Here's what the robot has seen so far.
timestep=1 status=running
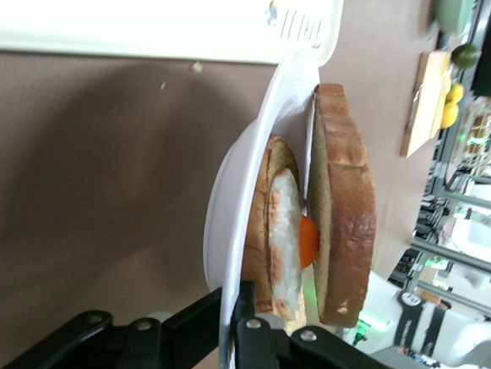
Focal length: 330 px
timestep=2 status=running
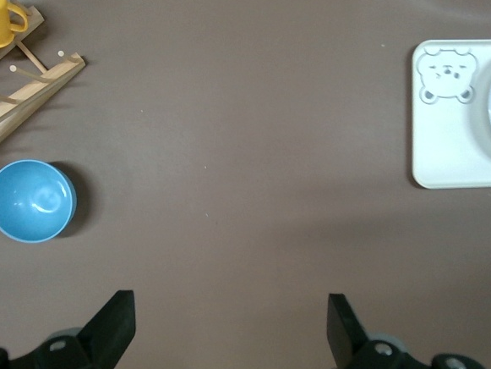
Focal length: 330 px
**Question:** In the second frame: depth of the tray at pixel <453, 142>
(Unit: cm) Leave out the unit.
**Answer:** 60.0

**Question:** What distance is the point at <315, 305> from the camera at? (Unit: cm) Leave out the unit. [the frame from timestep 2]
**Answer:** 61.0

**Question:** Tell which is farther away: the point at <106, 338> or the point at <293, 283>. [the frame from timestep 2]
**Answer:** point at <293, 283>

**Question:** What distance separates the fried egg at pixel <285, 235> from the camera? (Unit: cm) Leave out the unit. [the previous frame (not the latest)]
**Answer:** 17.4

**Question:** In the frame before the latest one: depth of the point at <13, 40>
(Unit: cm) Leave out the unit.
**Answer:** 14.4

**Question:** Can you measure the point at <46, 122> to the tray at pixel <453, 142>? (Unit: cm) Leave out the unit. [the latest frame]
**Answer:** 74.0

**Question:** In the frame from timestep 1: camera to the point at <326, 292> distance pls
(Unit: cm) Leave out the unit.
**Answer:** 15.2

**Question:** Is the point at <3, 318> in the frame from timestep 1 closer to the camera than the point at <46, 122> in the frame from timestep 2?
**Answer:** Yes.

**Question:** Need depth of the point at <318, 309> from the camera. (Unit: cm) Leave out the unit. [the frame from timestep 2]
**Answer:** 61.1

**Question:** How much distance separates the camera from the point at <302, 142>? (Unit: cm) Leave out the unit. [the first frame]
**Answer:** 23.1

